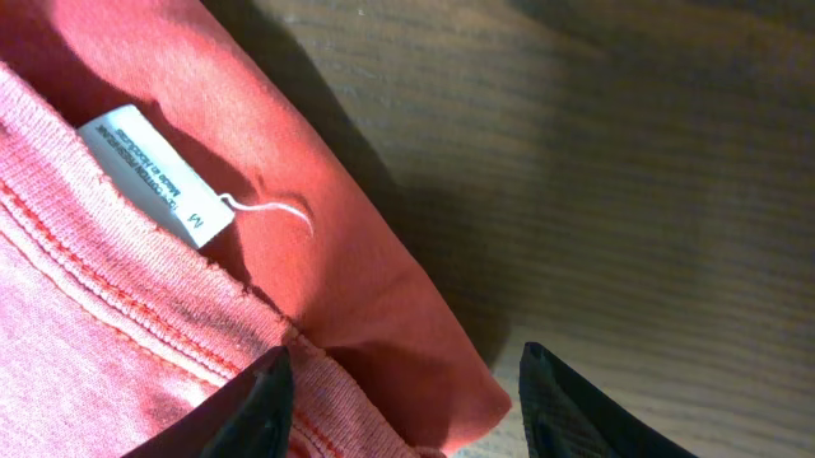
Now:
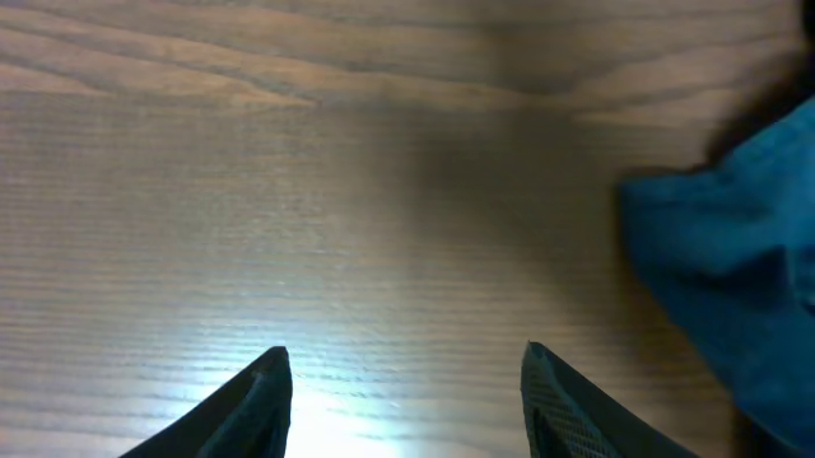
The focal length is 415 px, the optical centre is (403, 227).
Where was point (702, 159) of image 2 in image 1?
out of view
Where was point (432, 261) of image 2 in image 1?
[744, 383]
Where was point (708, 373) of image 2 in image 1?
out of view
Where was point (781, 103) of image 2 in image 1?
out of view
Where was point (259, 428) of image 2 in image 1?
on the gripper
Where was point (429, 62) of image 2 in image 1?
out of view
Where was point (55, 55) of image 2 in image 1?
out of view
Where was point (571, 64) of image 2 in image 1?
out of view
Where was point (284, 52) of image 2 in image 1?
out of view
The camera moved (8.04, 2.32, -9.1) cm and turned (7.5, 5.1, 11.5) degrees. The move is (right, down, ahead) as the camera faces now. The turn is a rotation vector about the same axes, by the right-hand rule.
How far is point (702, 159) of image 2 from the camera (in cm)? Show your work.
In image 1: out of view, so can't triangulate
Depth ~ 22.3 cm
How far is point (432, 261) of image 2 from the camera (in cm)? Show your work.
In image 1: (744, 383)
Lens distortion: small
Without the rotation = (744, 383) rotated by (-7.5, -5.1, -11.5) degrees = (728, 367)
Parallax in x = 728 - 432 = 296 px
Pixels from centre = 728 - 403 = 325 px
Depth = (focal length * move right - pixels from centre * move ahead) / parallax = (415 * 8.04 - 325 * (-9.1)) / 296 = (3336.6 - (-2957.5)) / 296 = 6294.1 / 296 = 21.3 cm
